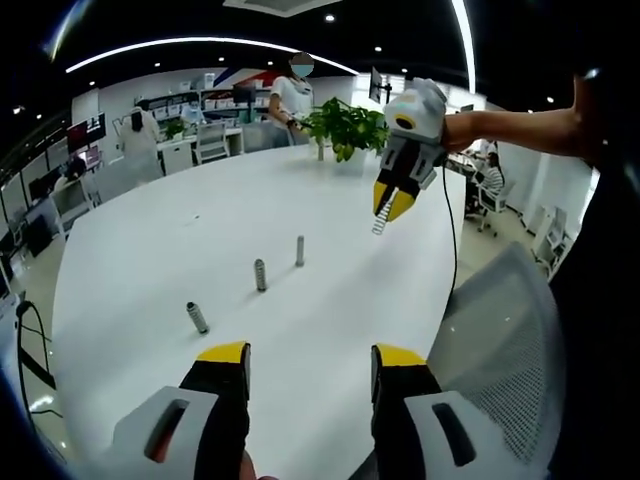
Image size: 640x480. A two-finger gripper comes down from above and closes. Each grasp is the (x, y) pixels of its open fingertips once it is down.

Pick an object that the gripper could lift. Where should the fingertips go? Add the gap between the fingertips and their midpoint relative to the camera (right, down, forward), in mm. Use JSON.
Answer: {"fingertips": [[187, 327], [210, 313]], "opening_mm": 38, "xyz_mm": [-150, 92, 232]}

